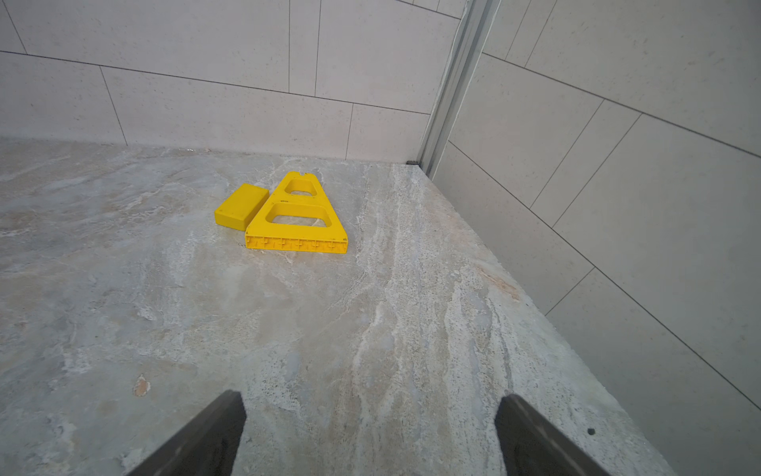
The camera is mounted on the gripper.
### Please report the left/right offset of the small yellow block near (234, 215) from the gripper. Tell me briefly.
14.0cm to the left, roughly.

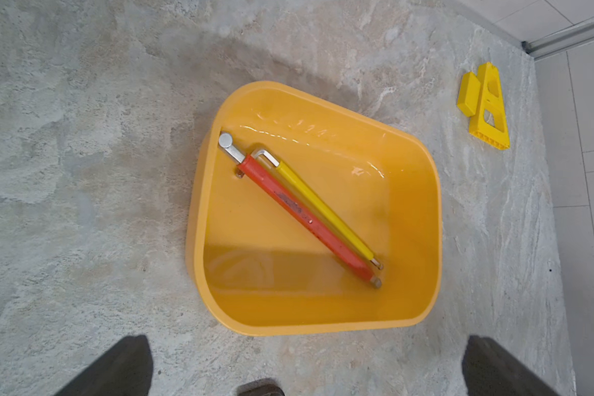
### Please report the left/right offset of the yellow-sleeved hex key near (287, 173) from the gripper. Tell me briefly.
1.9cm to the left, roughly.

